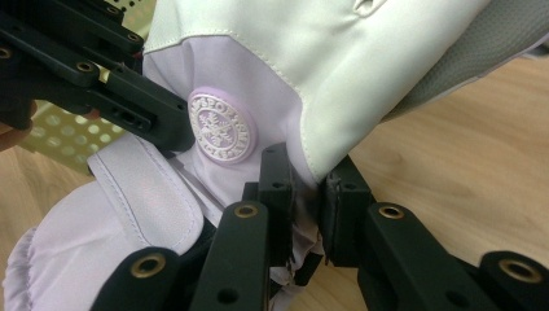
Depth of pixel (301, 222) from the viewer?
3.7 inches
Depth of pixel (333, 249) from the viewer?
3.2 inches
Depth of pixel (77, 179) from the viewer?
11.5 inches
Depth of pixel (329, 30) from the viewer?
2.7 inches
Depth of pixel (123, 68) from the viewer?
4.4 inches
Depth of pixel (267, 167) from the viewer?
3.2 inches
